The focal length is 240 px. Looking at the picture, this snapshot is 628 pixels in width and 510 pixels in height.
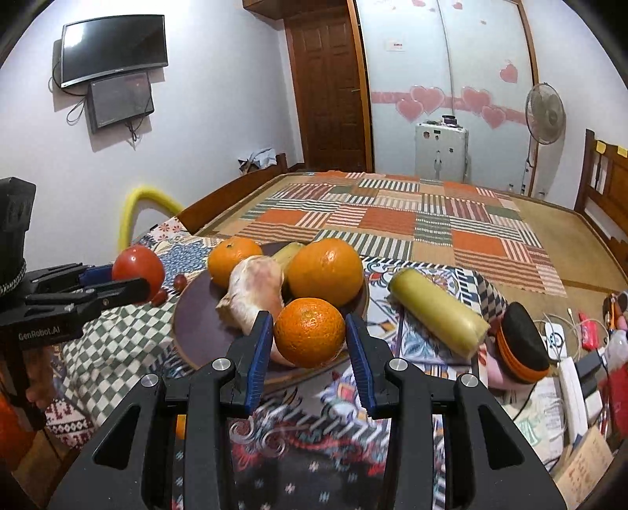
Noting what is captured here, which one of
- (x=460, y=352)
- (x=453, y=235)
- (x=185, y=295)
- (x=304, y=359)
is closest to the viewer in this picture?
(x=304, y=359)

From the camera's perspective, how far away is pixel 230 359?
3.04 inches

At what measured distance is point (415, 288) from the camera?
0.20 metres

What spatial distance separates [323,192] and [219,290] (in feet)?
2.86

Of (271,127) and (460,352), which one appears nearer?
(460,352)

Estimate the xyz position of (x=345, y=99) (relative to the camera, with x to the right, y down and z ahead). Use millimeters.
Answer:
(418, -1740, 2189)

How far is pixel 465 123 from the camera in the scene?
138.3 centimetres

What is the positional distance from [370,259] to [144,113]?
144.7 cm

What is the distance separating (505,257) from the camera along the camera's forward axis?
1.738 ft

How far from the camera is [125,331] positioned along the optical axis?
0.23 metres

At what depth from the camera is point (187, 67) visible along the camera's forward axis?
3.767 feet

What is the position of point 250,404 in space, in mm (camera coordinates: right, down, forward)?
(-17, 43, 62)

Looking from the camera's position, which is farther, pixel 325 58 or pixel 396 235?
pixel 325 58

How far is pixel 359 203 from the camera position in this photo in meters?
0.91

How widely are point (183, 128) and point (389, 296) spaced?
1.69 meters

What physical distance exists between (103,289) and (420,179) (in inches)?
50.54

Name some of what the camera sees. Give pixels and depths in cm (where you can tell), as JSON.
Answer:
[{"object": "yellow-green fruit", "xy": [438, 318], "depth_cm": 17.5}, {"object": "dark cap", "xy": [520, 341]}]

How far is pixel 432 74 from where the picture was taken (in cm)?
128.1
